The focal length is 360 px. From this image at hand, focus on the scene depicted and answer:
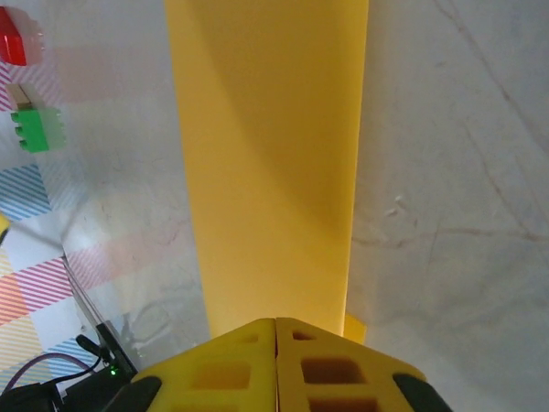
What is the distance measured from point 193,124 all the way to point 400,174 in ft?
0.296

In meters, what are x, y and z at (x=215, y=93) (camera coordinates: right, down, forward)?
(-0.021, -0.039, 0.126)

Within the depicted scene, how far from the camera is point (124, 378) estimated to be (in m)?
0.416

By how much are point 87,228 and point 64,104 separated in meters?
0.137

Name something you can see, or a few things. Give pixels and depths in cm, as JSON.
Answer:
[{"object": "strip", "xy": [270, 156], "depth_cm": 11.2}]

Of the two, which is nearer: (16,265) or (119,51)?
(119,51)

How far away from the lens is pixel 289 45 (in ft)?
0.307

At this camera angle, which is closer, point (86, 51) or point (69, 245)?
point (86, 51)

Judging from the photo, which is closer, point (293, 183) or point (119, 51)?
point (293, 183)

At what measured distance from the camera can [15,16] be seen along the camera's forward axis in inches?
13.54

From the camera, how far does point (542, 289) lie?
66mm

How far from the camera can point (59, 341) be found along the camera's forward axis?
2.272 ft

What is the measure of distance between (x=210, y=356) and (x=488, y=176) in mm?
64

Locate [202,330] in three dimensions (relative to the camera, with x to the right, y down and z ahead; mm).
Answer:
(-41, 71, 205)

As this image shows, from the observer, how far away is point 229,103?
12.1cm

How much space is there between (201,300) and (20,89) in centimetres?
41.7

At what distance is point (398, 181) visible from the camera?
0.082 metres

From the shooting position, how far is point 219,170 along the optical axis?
138 mm
